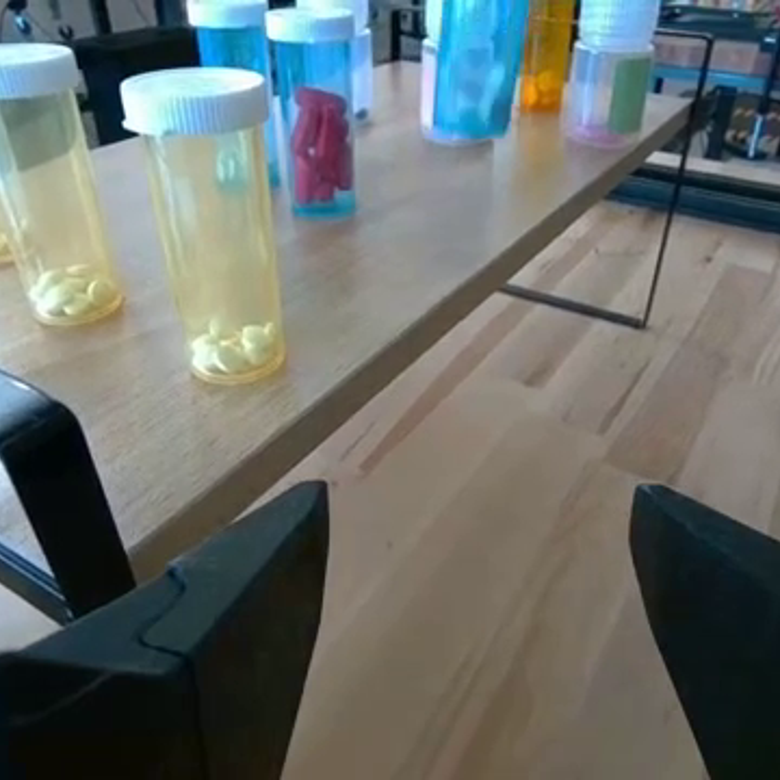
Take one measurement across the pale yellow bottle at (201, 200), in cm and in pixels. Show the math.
Physical span ≈ 6.4 cm
Edge pixels: (192, 67), (214, 383)
Span in the image = sqrt((214 - 192)^2 + (383 - 67)^2) = 317 px
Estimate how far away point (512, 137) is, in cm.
32.1
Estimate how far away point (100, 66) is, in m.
2.855
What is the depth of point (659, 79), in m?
1.613
